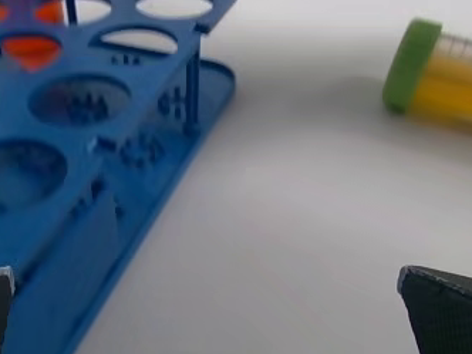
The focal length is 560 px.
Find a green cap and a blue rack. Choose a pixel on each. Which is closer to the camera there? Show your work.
Green cap: pixel (421, 36), depth ≈ 21.1 cm
Blue rack: pixel (67, 161), depth ≈ 13.5 cm
Compare the depths: 13.5 < 21.1
Answer: blue rack
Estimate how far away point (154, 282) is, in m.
0.164
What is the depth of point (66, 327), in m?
0.146
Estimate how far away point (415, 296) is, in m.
0.097
